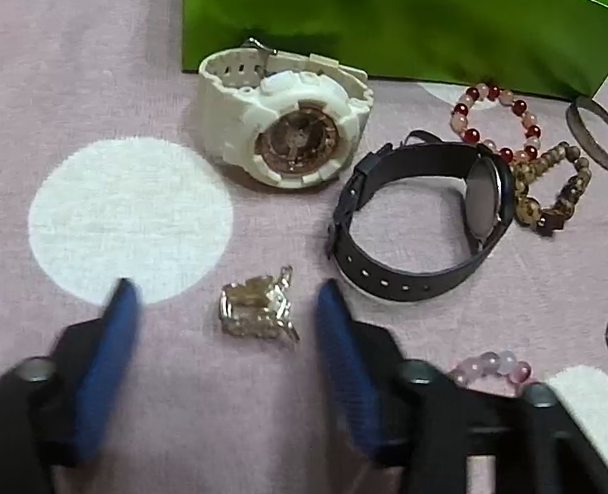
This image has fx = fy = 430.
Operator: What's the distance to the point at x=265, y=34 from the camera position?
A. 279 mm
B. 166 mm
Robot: B
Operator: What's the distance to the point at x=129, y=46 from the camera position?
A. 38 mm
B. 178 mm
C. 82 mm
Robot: B
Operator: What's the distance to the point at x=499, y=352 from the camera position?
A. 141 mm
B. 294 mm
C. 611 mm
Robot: A
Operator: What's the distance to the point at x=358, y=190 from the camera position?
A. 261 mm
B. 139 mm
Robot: B
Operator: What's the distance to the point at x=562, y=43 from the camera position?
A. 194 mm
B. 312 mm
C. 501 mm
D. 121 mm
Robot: A
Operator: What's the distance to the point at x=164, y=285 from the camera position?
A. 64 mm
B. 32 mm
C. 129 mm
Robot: C
